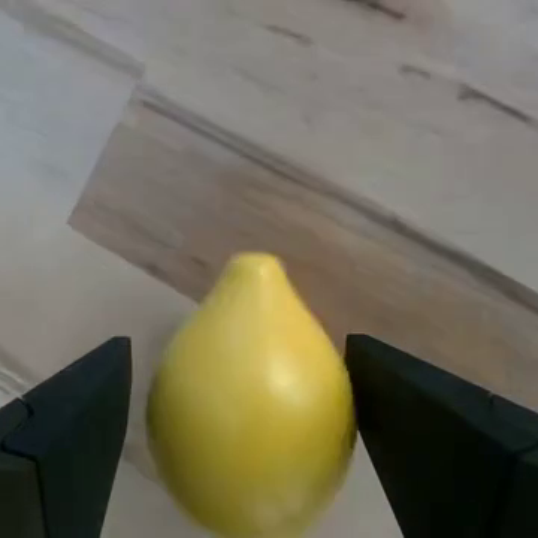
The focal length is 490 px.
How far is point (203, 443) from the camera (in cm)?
9.4
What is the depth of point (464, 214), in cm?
11.5
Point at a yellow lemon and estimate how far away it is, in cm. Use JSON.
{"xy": [248, 401], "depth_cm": 9.2}
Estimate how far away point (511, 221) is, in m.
0.115
